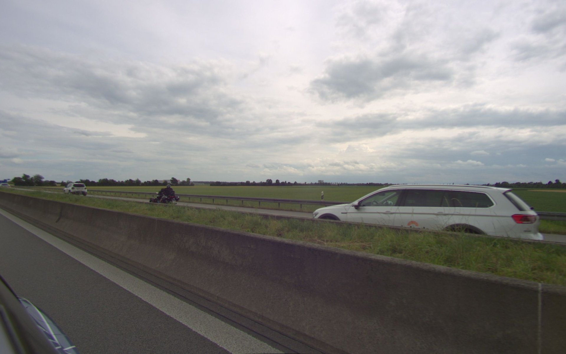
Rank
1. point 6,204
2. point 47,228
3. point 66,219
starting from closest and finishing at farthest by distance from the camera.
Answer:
point 66,219 → point 47,228 → point 6,204

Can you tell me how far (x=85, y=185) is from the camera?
116 feet

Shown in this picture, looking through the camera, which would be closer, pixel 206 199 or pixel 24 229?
pixel 24 229

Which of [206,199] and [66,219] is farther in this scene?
[206,199]

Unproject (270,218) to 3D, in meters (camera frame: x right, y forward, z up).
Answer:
(-0.42, 14.73, -2.06)

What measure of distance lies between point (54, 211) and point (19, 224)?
7.35 ft

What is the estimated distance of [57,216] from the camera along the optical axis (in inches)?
371

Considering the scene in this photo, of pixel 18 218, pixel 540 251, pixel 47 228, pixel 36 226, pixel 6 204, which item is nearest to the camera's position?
pixel 540 251

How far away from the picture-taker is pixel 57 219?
923 cm

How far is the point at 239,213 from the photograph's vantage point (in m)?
17.6

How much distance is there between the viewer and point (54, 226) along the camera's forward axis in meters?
8.98

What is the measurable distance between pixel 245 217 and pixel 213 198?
11772 millimetres

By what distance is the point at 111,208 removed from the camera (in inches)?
321

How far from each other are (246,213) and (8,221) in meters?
10.6

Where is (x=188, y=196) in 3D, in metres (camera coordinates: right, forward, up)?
(-5.99, 19.63, -1.35)

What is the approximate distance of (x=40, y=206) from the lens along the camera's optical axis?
11334 millimetres

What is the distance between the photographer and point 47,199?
12.4 m

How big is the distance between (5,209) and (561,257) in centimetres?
2288

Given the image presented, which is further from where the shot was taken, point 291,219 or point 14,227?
point 291,219

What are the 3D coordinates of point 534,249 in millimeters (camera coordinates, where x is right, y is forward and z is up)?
(2399, 2755, -670)

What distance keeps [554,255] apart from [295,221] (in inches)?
445

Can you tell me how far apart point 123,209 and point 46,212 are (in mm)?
4879

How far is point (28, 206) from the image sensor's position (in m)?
13.1
